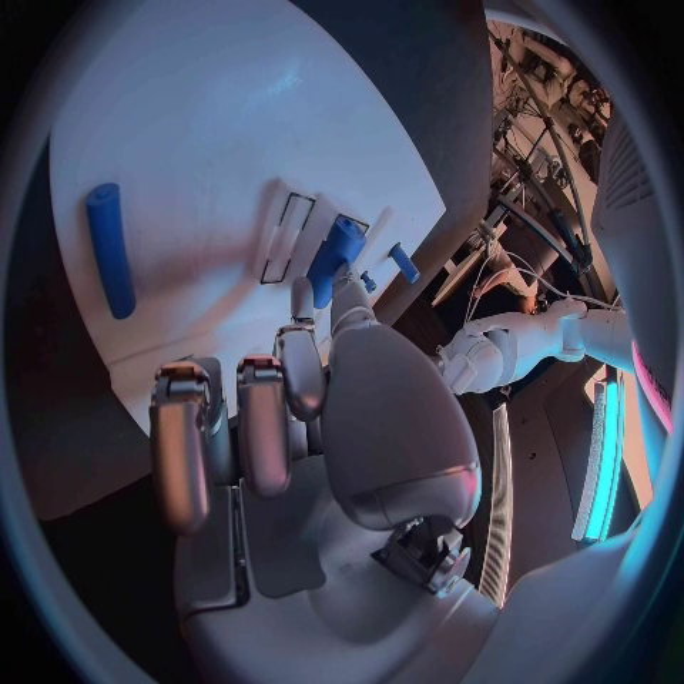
Query: Along the viewing direction, how far away is point (x=232, y=262)?
A. 107mm B. 55mm C. 210mm D. 28mm
Result: A
Query: By what amount is point (x=382, y=223) deeper than point (x=307, y=240)?
A. 127mm B. 60mm
Result: B
Query: Depth estimate for point (x=191, y=227), please.
A. 73mm B. 26mm C. 44mm D. 16mm
Result: A
Query: hey which is further back, point (x=208, y=299) or point (x=508, y=327)
A. point (x=508, y=327) B. point (x=208, y=299)
Result: A
Query: Work out how far point (x=382, y=217) is from the camera's viewpoint.
A. 81mm B. 169mm
Result: B
